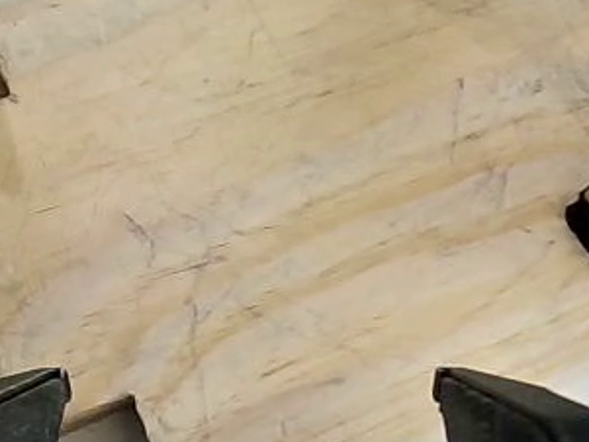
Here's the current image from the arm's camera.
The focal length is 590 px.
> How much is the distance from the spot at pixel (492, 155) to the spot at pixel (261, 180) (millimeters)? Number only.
54
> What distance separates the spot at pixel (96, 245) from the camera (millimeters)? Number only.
122
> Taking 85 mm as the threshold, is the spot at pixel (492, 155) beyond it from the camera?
yep
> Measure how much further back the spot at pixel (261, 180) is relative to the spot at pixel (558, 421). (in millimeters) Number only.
67
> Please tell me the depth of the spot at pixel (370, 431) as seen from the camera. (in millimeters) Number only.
108
